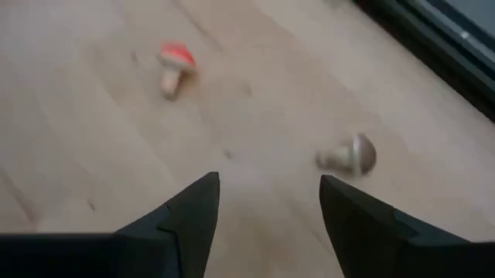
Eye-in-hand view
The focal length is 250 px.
To close the gap between the small pale mushroom at [351, 158] and the red-capped mushroom at [175, 56] by moving only the small pale mushroom at [351, 158], which way should the arm slide it in the image, left or right?
a) right
b) left
b
Put a dot at the midpoint of the red-capped mushroom at [175, 56] and the small pale mushroom at [351, 158]: is the small pale mushroom at [351, 158] to the dot's right or left?
a) right
b) left
a
